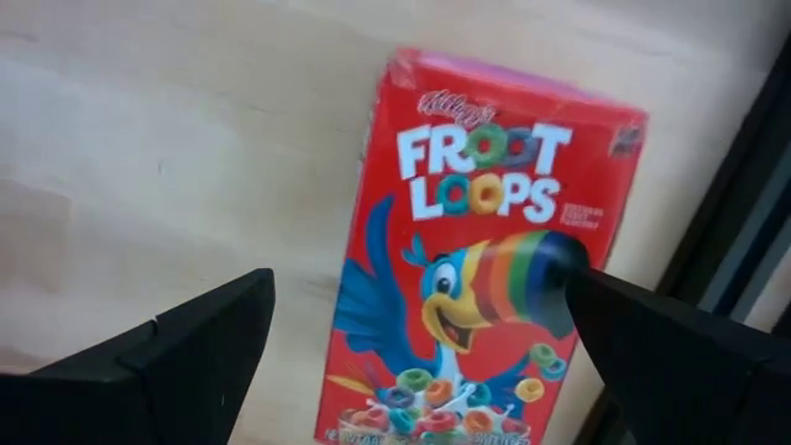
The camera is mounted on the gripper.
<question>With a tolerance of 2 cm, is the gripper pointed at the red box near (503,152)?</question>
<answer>no</answer>
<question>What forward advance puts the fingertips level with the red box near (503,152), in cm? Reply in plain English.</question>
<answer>1.0 cm more.</answer>
